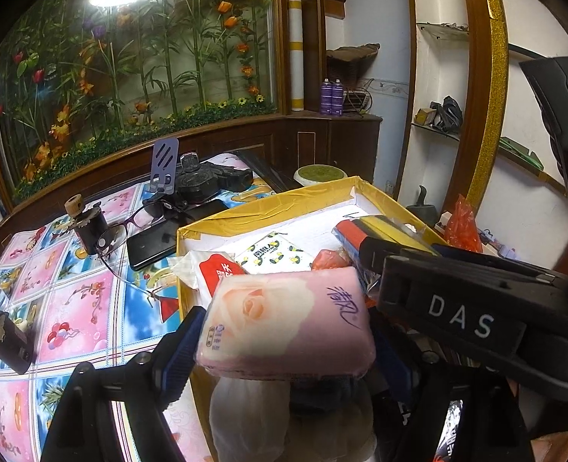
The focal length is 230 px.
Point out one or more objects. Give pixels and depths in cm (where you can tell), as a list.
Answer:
- yellow cardboard box (250, 214): 26.7 cm
- black phone (155, 244): 28.2 cm
- table (79, 305)

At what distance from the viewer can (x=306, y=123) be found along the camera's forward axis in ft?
4.062

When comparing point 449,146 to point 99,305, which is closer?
point 99,305

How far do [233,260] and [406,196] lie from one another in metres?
1.204

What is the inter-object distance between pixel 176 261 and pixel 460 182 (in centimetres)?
112.7

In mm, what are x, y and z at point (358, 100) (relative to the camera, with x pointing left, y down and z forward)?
(-464, -835, 1263)

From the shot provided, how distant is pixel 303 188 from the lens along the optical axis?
0.279 meters

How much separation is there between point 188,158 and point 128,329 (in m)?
0.405

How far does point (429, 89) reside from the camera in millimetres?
817

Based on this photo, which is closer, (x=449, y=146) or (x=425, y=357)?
(x=425, y=357)

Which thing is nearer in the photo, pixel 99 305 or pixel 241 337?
pixel 241 337

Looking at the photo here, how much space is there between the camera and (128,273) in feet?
0.816

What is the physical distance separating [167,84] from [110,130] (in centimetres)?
38.9

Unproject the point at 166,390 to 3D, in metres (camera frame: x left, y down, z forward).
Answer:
(0.040, 0.053, 0.058)

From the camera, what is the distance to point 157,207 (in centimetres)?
34.3

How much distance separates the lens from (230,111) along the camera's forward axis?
1150 millimetres

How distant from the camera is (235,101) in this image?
115.0 cm

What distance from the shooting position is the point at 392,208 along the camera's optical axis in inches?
9.67
